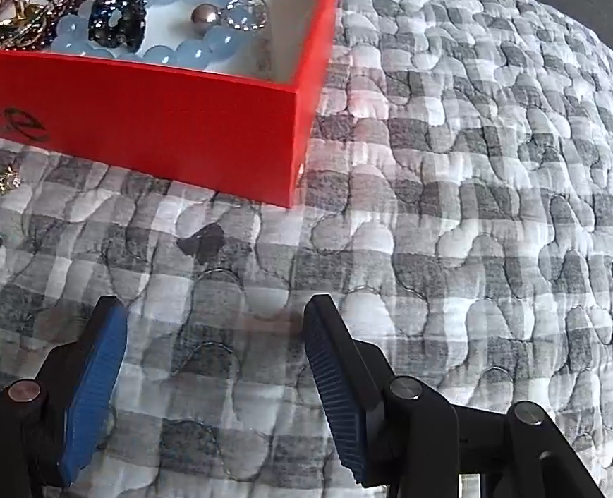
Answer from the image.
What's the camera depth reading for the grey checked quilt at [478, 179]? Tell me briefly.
It's roughly 17.1 centimetres from the lens.
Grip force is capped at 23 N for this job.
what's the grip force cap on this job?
The grip force is capped at 23 N.
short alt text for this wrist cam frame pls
Open gripper near a red box of jewellery
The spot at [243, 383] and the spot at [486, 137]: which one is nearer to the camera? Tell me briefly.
Closer: the spot at [243, 383]
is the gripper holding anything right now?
Nothing, the jaws are empty
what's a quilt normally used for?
It's normally used to cover a bed and keep people warm.
